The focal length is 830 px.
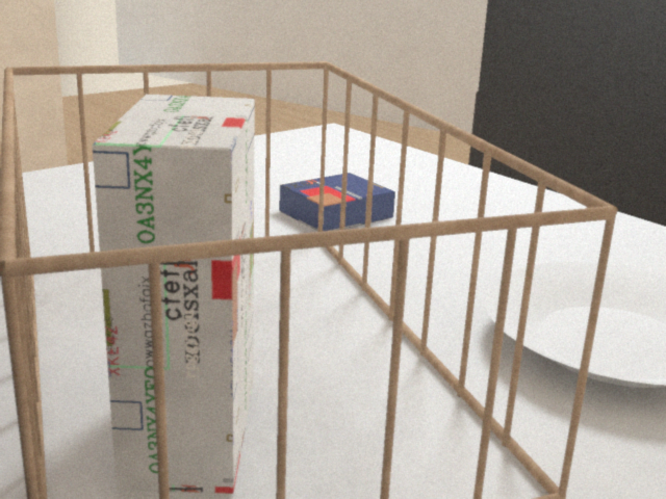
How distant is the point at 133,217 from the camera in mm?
344

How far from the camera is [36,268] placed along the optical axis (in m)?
0.267

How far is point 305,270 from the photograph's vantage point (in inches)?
25.59

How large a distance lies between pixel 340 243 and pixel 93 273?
37.6 cm

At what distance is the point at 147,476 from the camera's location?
393 millimetres

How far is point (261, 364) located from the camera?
0.513m

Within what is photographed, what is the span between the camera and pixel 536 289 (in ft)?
1.973

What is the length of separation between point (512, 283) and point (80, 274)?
12.66 inches

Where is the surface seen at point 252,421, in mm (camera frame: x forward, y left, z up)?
(455, 44, -95)

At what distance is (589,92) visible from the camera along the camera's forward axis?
1.160m

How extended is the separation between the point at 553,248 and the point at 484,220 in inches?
16.39

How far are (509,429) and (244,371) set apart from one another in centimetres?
14.4

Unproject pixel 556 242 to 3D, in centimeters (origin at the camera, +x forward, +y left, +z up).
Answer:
(73.0, -19.7, 0.6)

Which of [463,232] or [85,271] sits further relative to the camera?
[85,271]

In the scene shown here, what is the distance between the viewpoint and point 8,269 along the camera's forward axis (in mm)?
264

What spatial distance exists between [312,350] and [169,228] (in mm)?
207

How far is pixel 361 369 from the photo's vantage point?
0.512 metres

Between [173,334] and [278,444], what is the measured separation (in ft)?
0.239

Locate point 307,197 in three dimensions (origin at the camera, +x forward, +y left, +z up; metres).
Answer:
(0.736, 0.023, 0.047)

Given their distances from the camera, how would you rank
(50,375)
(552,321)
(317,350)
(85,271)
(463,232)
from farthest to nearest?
1. (85,271)
2. (552,321)
3. (317,350)
4. (50,375)
5. (463,232)

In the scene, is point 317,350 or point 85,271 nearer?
point 317,350

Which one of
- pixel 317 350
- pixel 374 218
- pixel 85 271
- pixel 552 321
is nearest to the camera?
pixel 317 350
